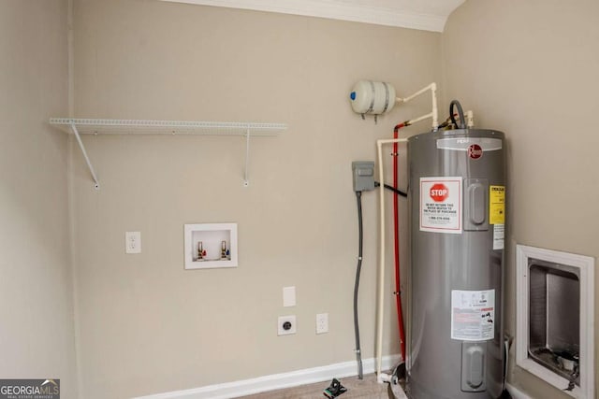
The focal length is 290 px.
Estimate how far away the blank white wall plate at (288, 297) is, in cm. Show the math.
Opposite edges: (288, 286), (289, 307)
Actual span ~ 13.1 cm
Apparent span = sqrt((289 - 288)**2 + (307 - 286)**2) = 21 px
Depth = focal length * actual span / apparent span = 290 * 13.1 / 21 = 180.9 cm
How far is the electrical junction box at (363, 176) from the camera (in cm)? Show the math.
Opposite edges: (362, 160), (362, 191)
Actual span ~ 20.1 cm
Apparent span = 191 - 160 = 31 px
Depth = focal length * actual span / apparent span = 290 * 20.1 / 31 = 188.0 cm
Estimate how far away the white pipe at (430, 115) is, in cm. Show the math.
Opposite edges: (433, 82), (433, 128)
Actual span ~ 27.9 cm
Apparent span = 128 - 82 = 46 px
Depth = focal length * actual span / apparent span = 290 * 27.9 / 46 = 175.9 cm
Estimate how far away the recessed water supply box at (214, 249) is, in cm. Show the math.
Opposite edges: (184, 246), (238, 246)
Actual span ~ 32.4 cm
Apparent span = 238 - 184 = 54 px
Depth = focal length * actual span / apparent span = 290 * 32.4 / 54 = 174.0 cm
